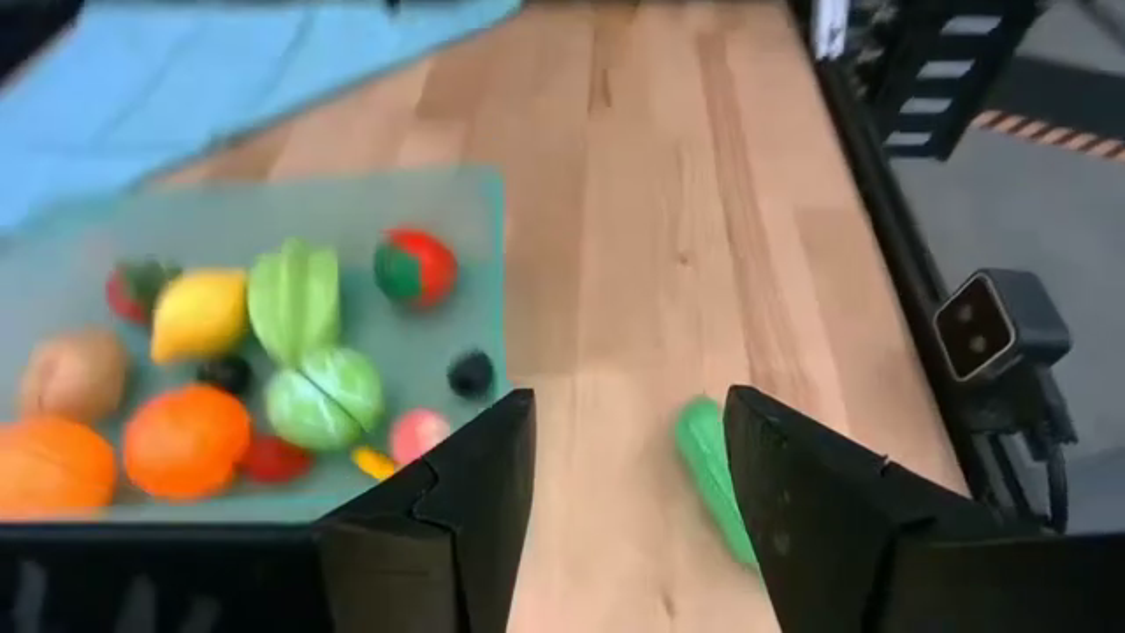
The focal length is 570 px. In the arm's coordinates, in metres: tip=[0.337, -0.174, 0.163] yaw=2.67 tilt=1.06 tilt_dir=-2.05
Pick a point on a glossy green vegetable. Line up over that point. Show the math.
Glossy green vegetable: at (294, 273)
Going straight down, the gripper lands at: (586, 627)
Error right in the image ≈ -0.154 m
Error up in the image ≈ 0.161 m
Image right, in the arm's axes = (cos(yaw), sin(yaw)) = (cos(2.67), sin(2.67)) = (-0.891, 0.454)
Image up, in the arm's axes = (-sin(yaw), cos(yaw)) = (-0.454, -0.891)
Move = error right × image right + error up × image up = -0.154 × (-0.891, 0.454) + 0.161 × (-0.454, -0.891) = (0.064, -0.213) m
Target = tip + move = (0.337, -0.174) + (0.064, -0.213) = (0.401, -0.387) m
Distance to move = √(0.064² + (-0.213)²) = 0.222 m
Lined up before moving (within 0.02 m)? 0.222 ≥ 0.02, so no
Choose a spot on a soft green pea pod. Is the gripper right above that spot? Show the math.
Soft green pea pod: at (700, 456)
Going straight down, the gripper lands at: (586, 627)
Error right in the image ≈ 0.052 m
Error up in the image ≈ 0.065 m
Image right, in the arm's axes = (cos(yaw), sin(yaw)) = (cos(2.67), sin(2.67)) = (-0.891, 0.454)
Image up, in the arm's axes = (-sin(yaw), cos(yaw)) = (-0.454, -0.891)
Move = error right × image right + error up × image up = 0.052 × (-0.891, 0.454) + 0.065 × (-0.454, -0.891) = (-0.076, -0.034) m
Target = tip + move = (0.337, -0.174) + (-0.076, -0.034) = (0.261, -0.208) m
Distance to move = √((-0.076)² + (-0.034)²) = 0.083 m
Lined up (within 0.02 m)? 0.083 ≥ 0.02, so no
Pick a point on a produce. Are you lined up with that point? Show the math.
Produce: at (72, 384)
Going straight down, the gripper lands at: (586, 627)
Error right in the image ≈ -0.246 m
Error up in the image ≈ 0.097 m
Image right, in the arm's axes = (cos(yaw), sin(yaw)) = (cos(2.67), sin(2.67)) = (-0.891, 0.454)
Image up, in the arm's axes = (-sin(yaw), cos(yaw)) = (-0.454, -0.891)
Move = error right × image right + error up × image up = -0.246 × (-0.891, 0.454) + 0.097 × (-0.454, -0.891) = (0.175, -0.198) m
Target = tip + move = (0.337, -0.174) + (0.175, -0.198) = (0.512, -0.372) m
Distance to move = √(0.175² + (-0.198)²) = 0.264 m
Lined up (within 0.02 m)? 0.264 ≥ 0.02, so no
